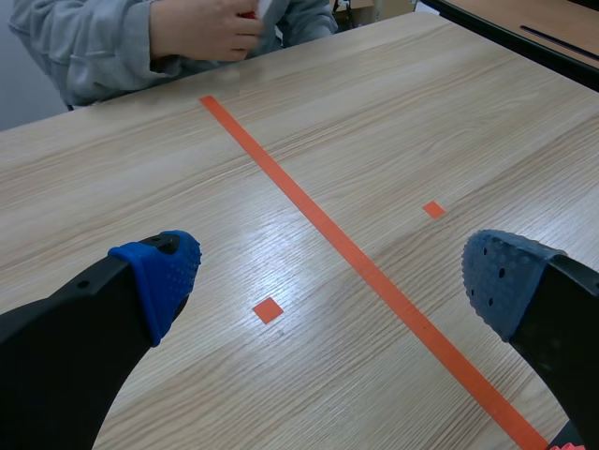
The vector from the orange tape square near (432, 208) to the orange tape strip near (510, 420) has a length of 8.3 inches.
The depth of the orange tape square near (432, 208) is 15.9 inches.
